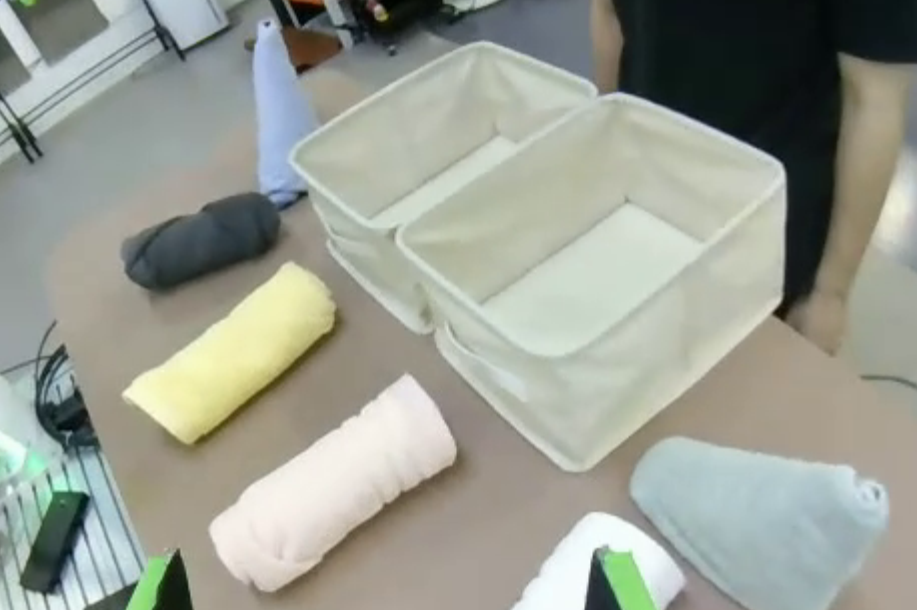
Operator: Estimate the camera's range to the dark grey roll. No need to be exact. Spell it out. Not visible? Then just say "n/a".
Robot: eighty-seven centimetres
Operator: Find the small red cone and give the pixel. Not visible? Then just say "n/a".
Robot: n/a
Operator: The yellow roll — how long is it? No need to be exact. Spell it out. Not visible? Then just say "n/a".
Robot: twenty-two centimetres
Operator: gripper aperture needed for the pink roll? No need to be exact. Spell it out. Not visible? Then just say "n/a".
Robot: eight centimetres
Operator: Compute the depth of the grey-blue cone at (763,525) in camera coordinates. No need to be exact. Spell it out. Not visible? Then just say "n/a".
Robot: thirty-seven centimetres
